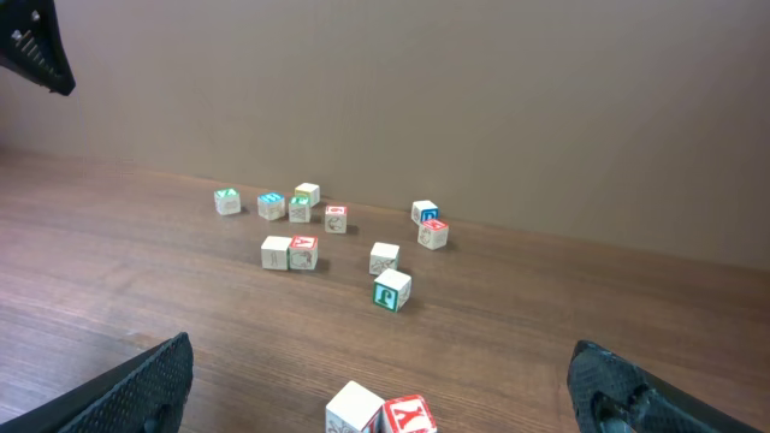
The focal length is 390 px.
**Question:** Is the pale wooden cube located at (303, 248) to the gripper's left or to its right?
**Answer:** left

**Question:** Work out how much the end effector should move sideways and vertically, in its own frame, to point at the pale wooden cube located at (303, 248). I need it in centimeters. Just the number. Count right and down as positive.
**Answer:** [-9.3, 15.4]

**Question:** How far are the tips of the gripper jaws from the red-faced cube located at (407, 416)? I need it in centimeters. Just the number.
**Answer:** 19.6

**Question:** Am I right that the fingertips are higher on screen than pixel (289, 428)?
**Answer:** yes

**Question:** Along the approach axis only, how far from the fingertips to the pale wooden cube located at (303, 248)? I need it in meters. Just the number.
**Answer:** 0.327

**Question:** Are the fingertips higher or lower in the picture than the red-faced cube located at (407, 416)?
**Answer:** higher

